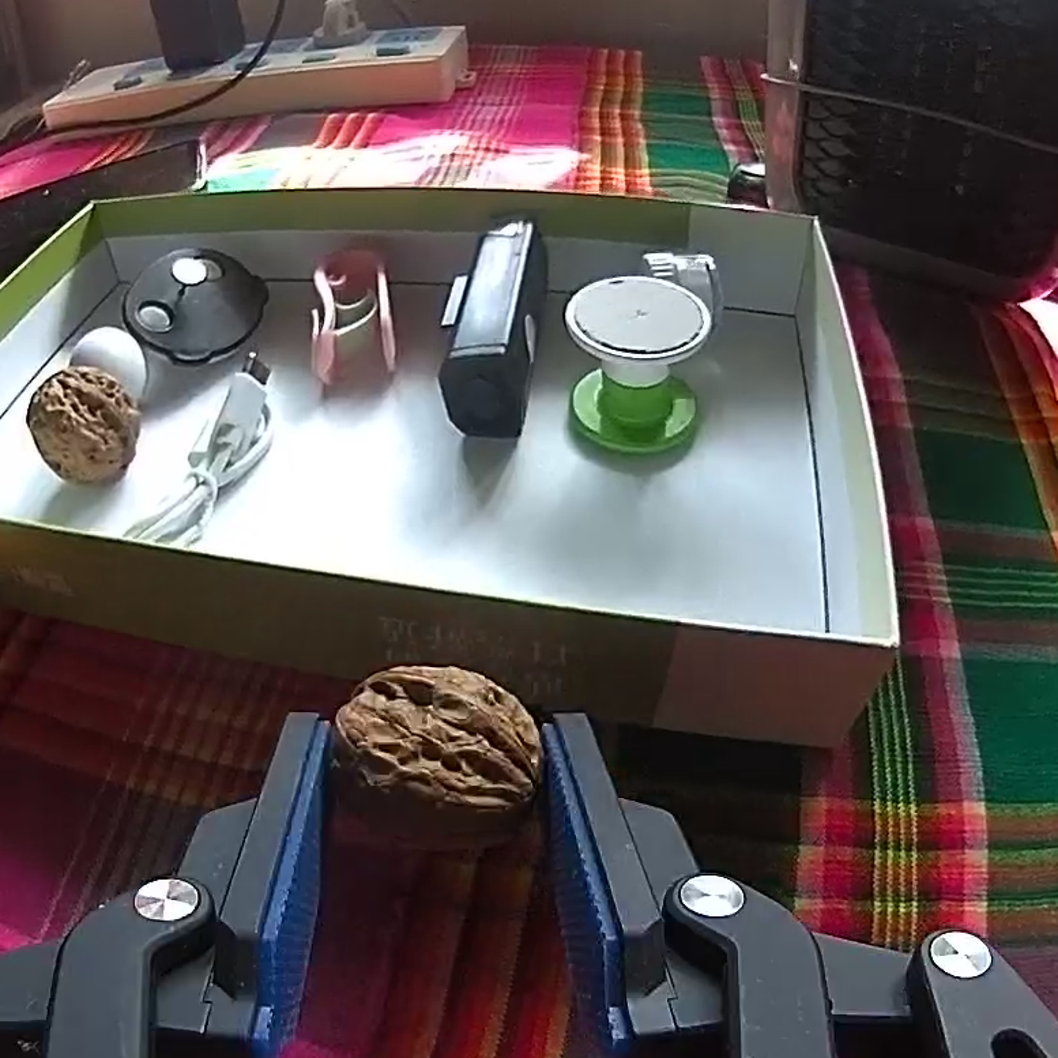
Question: How far is the box at (716, 588) away from the small heater at (936, 36)? Measure in inches. No need to be exact.
Answer: 7

Question: How broad is the brown wrinkled walnut at (436, 755)? Measure in inches. No need to be exact.
Answer: 1

